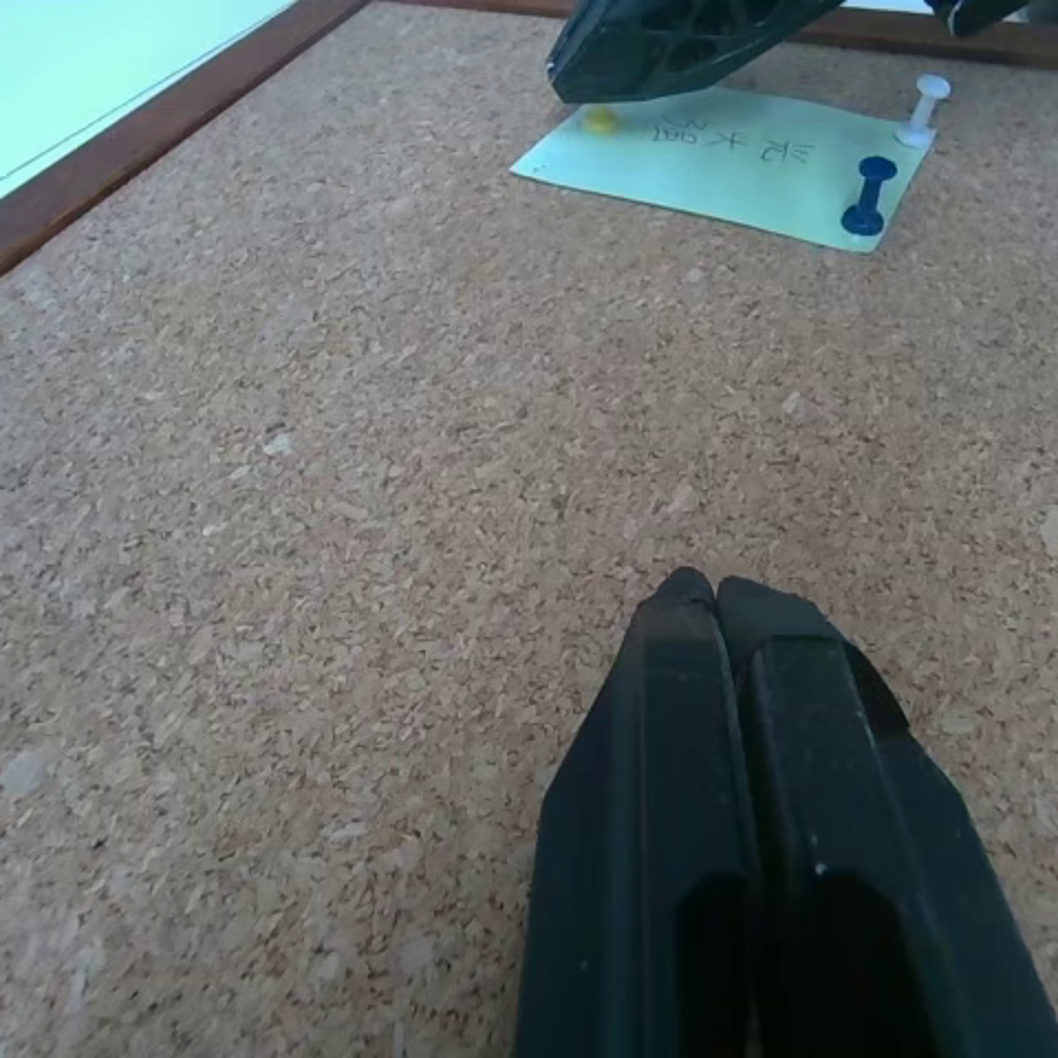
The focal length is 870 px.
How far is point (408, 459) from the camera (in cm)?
12.7
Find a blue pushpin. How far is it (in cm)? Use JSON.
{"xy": [865, 221], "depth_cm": 15.8}
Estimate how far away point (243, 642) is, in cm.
10.8
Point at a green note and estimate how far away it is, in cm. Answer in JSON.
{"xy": [752, 159], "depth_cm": 17.7}
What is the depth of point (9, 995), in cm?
8.4
